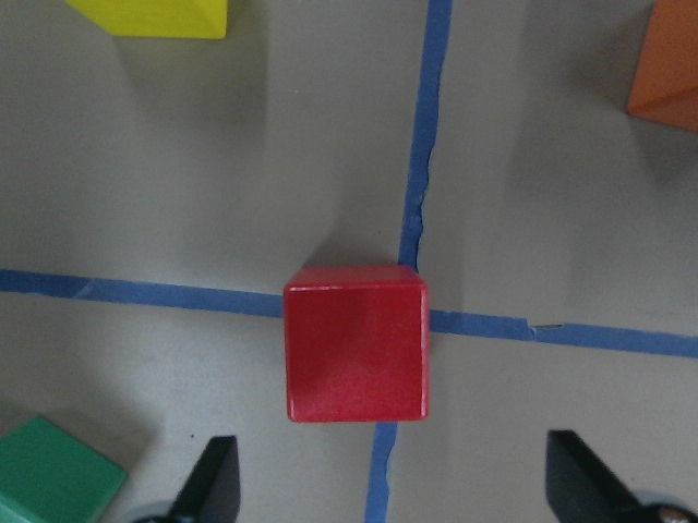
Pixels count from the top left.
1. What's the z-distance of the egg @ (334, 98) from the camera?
I don't see the egg anywhere in the frame.
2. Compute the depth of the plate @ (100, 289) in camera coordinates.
No plate in view, so I can't say.
